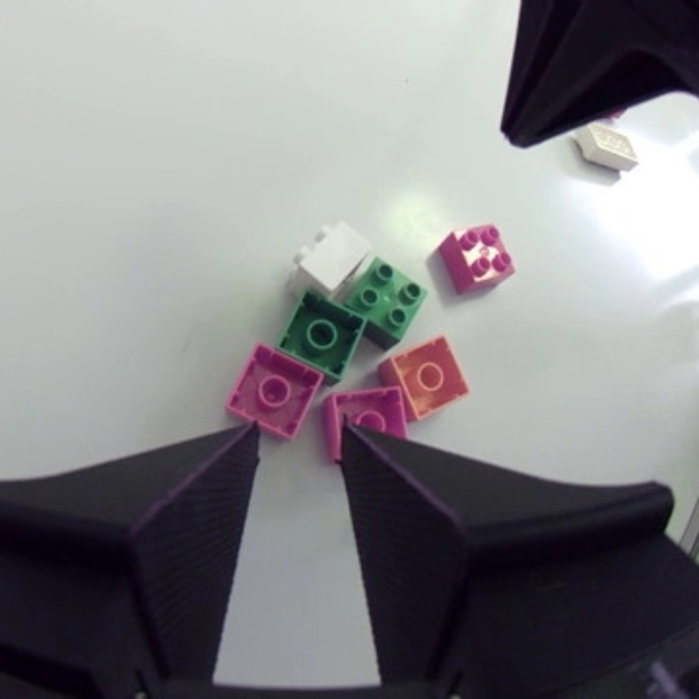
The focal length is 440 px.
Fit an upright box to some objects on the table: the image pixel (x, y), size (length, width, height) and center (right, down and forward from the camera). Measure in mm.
- pink toy brick: [274, 391], [32, 32, 22], [-33, 20, 190] mm
- white toy brick: [327, 266], [34, 25, 31], [-10, -37, 207] mm
- pink toy brick: [428, 375], [34, 31, 23], [33, 16, 210] mm
- green toy brick: [321, 332], [32, 30, 21], [-14, -5, 203] mm
- green toy brick: [389, 301], [33, 32, 23], [15, -21, 214] mm
- pink toy brick: [478, 257], [33, 33, 23], [72, -48, 238] mm

